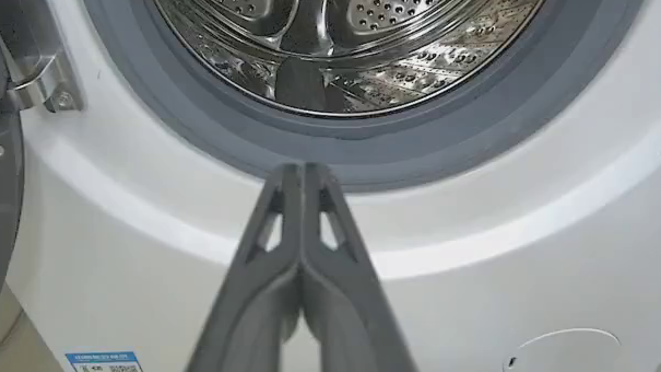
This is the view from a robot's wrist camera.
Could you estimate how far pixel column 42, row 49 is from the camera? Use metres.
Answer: Approx. 0.319 m.
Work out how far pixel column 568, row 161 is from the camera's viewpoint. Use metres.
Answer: Approx. 0.405 m.
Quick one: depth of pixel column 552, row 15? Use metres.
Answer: Approx. 0.372 m.
